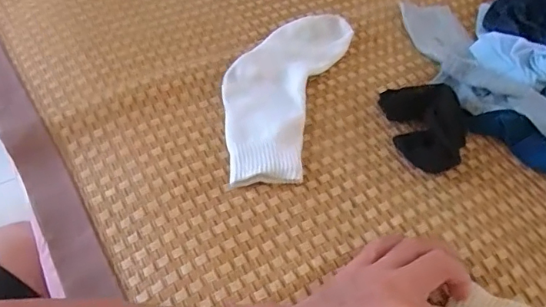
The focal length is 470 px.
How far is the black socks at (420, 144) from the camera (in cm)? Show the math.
Edge pixels: (427, 84), (427, 173)
Actual size ≈ 9.2 cm
Size in pixels = 173 - 84 = 89 px
Depth = focal length × actual size / size in pixels = 470 × 9.2 / 89 = 48.6 cm
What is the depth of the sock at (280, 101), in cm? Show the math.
Edge pixels: (302, 17), (242, 186)
Actual size ≈ 20.4 cm
Size in pixels = √((302 - 242)² + (186 - 17)²) = 179 px
Depth = focal length × actual size / size in pixels = 470 × 20.4 / 179 = 53.6 cm
